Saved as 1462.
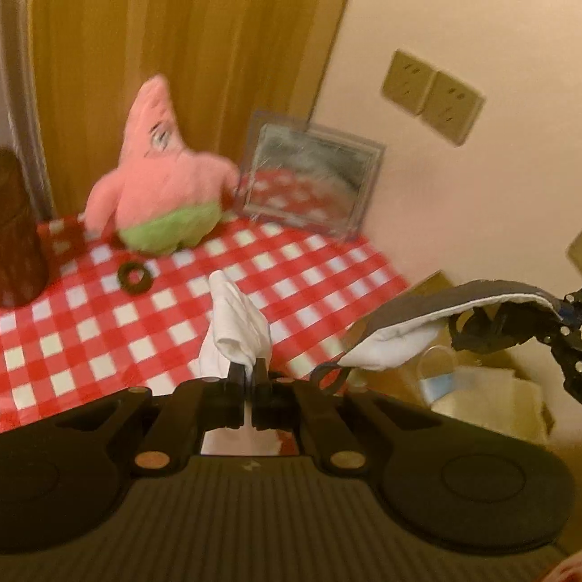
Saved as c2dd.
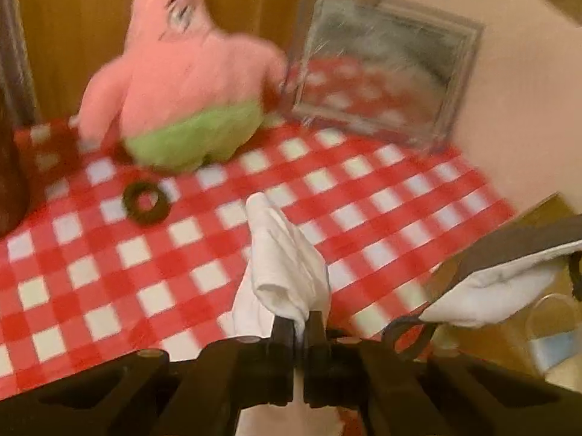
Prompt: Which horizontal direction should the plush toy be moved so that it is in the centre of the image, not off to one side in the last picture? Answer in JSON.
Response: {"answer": "right"}

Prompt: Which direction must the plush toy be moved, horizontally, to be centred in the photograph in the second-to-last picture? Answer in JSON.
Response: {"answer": "right"}

